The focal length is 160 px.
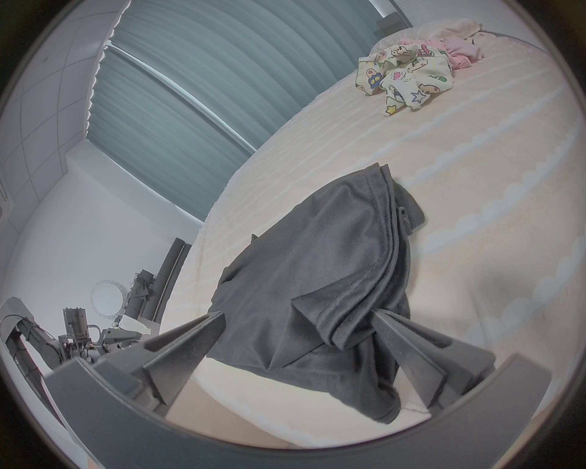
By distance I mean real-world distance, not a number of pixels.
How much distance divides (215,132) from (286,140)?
4.231 feet

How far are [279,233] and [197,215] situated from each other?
2626 mm

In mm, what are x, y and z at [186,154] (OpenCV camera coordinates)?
(-1269, -970, 1558)

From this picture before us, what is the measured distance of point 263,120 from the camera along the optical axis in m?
1.33

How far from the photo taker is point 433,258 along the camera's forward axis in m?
0.10

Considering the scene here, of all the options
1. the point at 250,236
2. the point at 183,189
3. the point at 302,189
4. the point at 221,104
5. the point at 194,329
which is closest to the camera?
the point at 194,329

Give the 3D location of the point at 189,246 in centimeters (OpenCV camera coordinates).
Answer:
(-154.7, 17.6, 212.5)

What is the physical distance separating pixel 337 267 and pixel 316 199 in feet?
0.27

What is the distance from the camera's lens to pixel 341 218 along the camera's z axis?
0.14 meters

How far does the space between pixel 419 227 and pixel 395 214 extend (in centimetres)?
3.3

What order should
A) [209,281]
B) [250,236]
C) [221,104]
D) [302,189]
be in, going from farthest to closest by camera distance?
[221,104] > [209,281] > [250,236] > [302,189]

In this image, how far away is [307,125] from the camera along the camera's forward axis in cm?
54.3

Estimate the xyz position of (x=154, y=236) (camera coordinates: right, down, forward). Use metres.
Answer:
(-1.925, 0.023, 1.782)

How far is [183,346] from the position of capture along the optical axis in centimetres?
5.1

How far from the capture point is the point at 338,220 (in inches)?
5.41

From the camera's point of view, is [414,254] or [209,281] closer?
[414,254]

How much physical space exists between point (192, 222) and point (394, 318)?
277.8 cm

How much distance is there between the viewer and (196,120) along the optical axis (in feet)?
4.18

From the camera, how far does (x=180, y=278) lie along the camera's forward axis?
727 millimetres

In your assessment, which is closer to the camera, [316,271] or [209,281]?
[316,271]

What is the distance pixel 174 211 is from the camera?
2094 mm

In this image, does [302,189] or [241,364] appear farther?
[302,189]

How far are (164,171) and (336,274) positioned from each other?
8.334 feet
